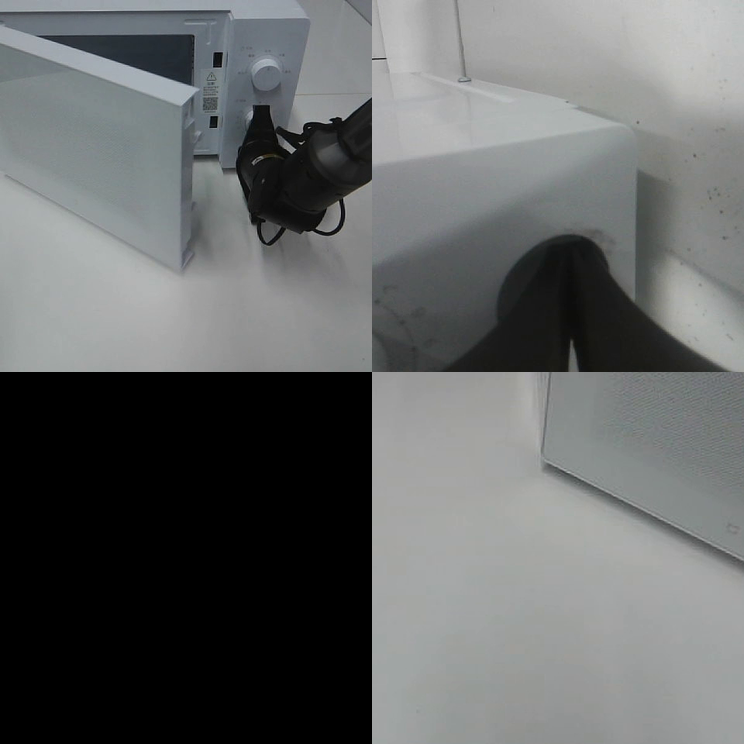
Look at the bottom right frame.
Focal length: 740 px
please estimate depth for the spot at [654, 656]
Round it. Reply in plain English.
From where the picture was taken, the spot at [654, 656] is about 32 centimetres away.
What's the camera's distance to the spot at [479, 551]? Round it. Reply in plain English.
The depth of the spot at [479, 551] is 36 centimetres.
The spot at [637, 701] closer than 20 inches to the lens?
yes
